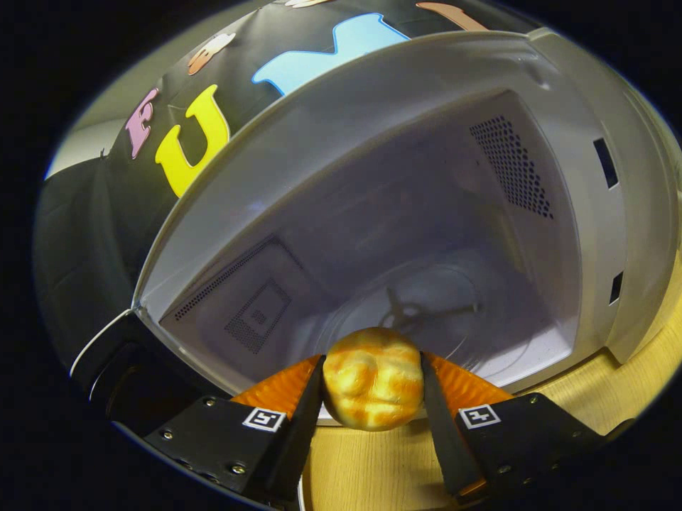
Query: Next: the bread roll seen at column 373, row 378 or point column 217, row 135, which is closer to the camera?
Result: the bread roll seen at column 373, row 378
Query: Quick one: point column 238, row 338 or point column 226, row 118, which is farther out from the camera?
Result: point column 226, row 118
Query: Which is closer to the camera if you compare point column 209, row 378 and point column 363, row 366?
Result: point column 363, row 366
